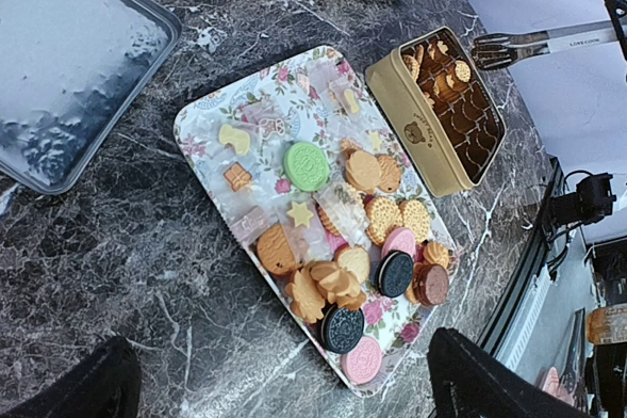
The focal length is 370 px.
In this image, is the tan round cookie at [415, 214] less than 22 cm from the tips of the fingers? nope
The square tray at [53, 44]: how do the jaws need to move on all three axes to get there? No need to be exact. 18 cm to the left, then 7 cm up, then 19 cm forward
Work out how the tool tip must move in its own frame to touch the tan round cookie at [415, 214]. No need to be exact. 14 cm to the right, then 11 cm down, then 25 cm forward
